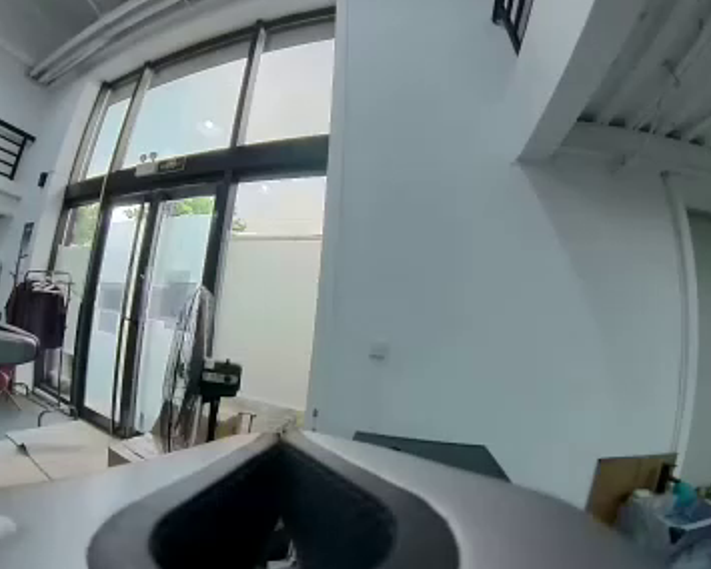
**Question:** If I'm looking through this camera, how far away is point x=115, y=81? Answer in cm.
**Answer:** It's roughly 270.5 cm from the lens.

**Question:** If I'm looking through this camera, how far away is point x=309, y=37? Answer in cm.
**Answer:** It's roughly 233.1 cm from the lens.

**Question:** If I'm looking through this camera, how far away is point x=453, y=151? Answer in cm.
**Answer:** It's roughly 168.1 cm from the lens.

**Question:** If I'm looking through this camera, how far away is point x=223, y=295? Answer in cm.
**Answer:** It's roughly 207.3 cm from the lens.

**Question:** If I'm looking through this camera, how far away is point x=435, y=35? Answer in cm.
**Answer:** It's roughly 181.8 cm from the lens.

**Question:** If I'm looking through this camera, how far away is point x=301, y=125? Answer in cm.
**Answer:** It's roughly 214.7 cm from the lens.

